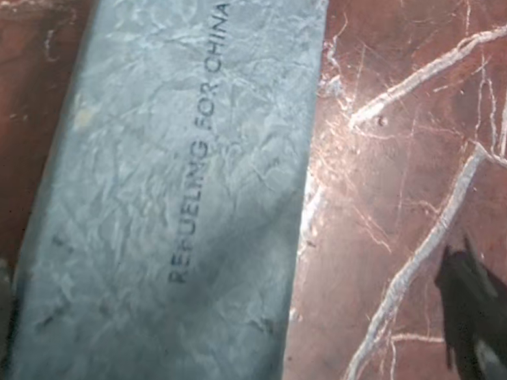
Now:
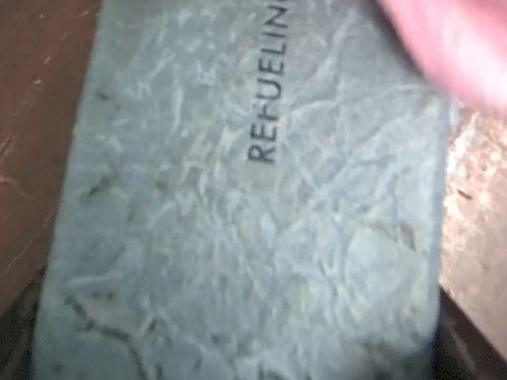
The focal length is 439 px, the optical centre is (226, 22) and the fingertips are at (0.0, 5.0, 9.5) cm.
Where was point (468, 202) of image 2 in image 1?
[314, 250]
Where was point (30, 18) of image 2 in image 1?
out of view
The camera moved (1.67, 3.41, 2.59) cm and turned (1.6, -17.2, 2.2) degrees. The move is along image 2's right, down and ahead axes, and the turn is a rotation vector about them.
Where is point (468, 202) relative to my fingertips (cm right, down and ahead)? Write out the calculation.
Same point in image 1: (314, 250)
Lens distortion: small, but non-square pixels can throw off triangulation
Estimated depth ≈ 10.6 cm
Right of the camera ≈ 5.8 cm
Down from the camera ≈ 4.1 cm
Offset = (right, down, depth) - fingertips = (5.8, 4.1, 10.6) - (0.0, 5.0, 9.5) = (5.8, -0.9, 1.1) cm
Would the fingertips close on that exact spot? no
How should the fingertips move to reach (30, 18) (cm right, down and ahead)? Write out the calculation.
Same point in image 1: out of view, so can't triangulate
Estimated depth ≈ 11.8 cm
Right of the camera = (x - centre x) × depth / focal length = (30 - 226) × 11.8 / 439 = -5.3 cm
Down from the camera = (y - centre y) × depth / focal length = (18 - 22) × 11.8 / 439 = -0.1 cm
Offset = (right, down, depth) - fingertips = (-5.3, -0.1, 11.8) - (0.0, 5.0, 9.5) = (-5.3, -5.1, 2.3) cm
Would the fingertips close on that exact spot? no
